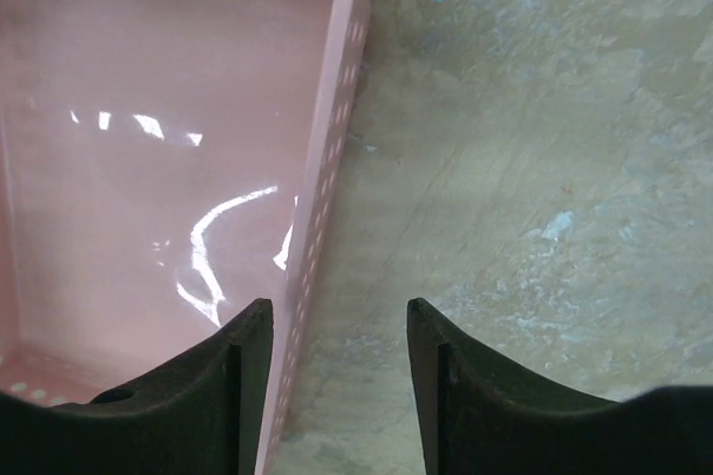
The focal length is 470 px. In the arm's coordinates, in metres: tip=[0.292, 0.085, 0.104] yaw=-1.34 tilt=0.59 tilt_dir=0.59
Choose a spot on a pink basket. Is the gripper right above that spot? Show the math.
Pink basket: pixel (152, 115)
Going straight down, the gripper lands at: (383, 228)
Gap right in the picture ≈ -0.119 m
Gap up in the picture ≈ 0.055 m
Picture right, in the arm's axes = (cos(yaw), sin(yaw)) = (cos(-1.34), sin(-1.34)) = (0.229, -0.973)
Picture up, in the arm's axes = (-sin(yaw), cos(yaw)) = (0.973, 0.229)
Move = gap right * picture right + gap up * picture up = -0.119 * (0.229, -0.973) + 0.055 * (0.973, 0.229) = (0.026, 0.128) m
New position = tip + move = (0.292, 0.085) + (0.026, 0.128) = (0.318, 0.213) m
Distance to move = sqrt(0.026^2 + 0.128^2) = 0.131 m
Lined up (within 0.02 m)? 0.131 >= 0.02, so no
